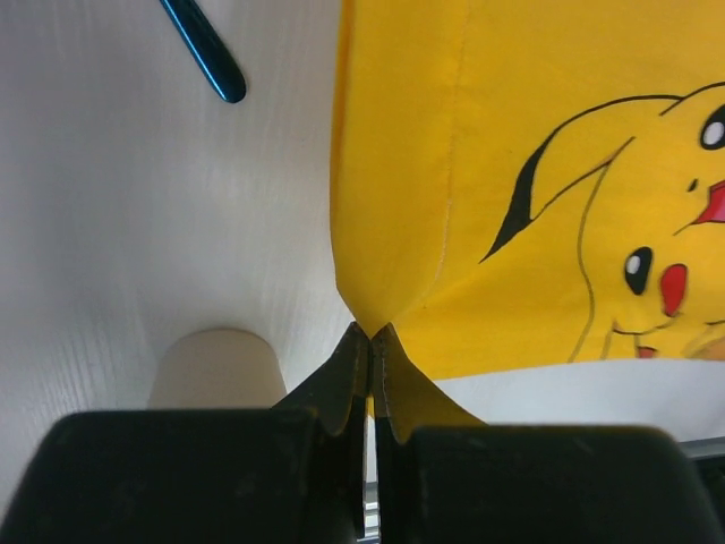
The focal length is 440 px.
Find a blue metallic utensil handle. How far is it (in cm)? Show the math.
Position in the image: (202, 40)
Opposite edges: (193, 54), (220, 38)
Size in pixels = √((220 - 193)² + (54 - 38)²) = 31 px
Actual size ≈ 1.1 cm
Depth = focal length × actual size / size in pixels = 440 × 1.1 / 31 = 15.6 cm
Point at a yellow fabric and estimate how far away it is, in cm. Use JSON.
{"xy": [527, 214], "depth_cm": 22.2}
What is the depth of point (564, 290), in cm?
26.0
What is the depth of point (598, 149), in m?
0.209
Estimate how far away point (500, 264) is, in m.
0.236
